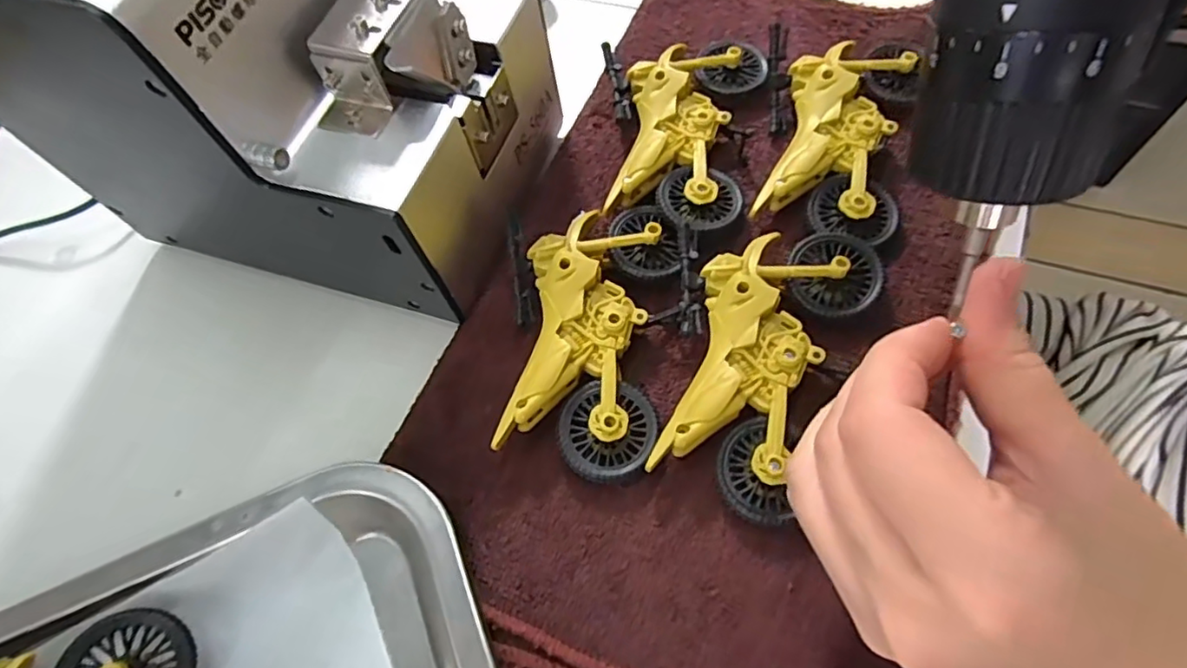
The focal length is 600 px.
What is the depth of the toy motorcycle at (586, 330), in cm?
24.3
